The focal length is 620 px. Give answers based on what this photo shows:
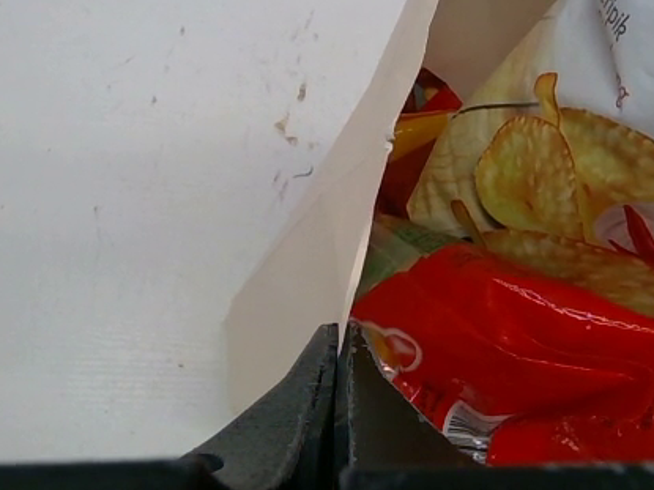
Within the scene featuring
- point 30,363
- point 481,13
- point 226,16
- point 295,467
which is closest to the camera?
point 295,467

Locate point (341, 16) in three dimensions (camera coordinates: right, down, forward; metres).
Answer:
(0.012, -0.184, 0.490)

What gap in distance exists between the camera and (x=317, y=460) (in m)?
0.074

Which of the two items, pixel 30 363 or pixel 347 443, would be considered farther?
pixel 30 363

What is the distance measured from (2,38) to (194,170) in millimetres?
171

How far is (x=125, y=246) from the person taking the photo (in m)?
0.420

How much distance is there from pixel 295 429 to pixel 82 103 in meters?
0.417

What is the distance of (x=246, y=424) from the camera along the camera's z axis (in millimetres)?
90

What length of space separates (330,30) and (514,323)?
1.215 ft

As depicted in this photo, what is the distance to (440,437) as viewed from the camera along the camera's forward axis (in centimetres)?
8.1

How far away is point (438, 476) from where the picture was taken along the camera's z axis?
0.033 meters

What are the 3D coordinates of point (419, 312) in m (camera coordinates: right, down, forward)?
(0.028, 0.020, 0.183)

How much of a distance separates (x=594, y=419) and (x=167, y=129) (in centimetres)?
35.7

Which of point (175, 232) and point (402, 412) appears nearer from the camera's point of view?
point (402, 412)

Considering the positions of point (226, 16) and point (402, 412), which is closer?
point (402, 412)

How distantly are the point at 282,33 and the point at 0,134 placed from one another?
0.698ft

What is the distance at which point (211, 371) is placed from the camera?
402mm

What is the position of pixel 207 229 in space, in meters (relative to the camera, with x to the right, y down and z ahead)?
(-0.081, -0.011, 0.429)

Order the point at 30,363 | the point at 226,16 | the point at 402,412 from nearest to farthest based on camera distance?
the point at 402,412 < the point at 30,363 < the point at 226,16

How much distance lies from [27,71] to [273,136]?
0.179 meters

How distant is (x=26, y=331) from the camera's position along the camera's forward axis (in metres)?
0.398

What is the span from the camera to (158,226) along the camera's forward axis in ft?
1.398

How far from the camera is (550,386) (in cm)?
17.6
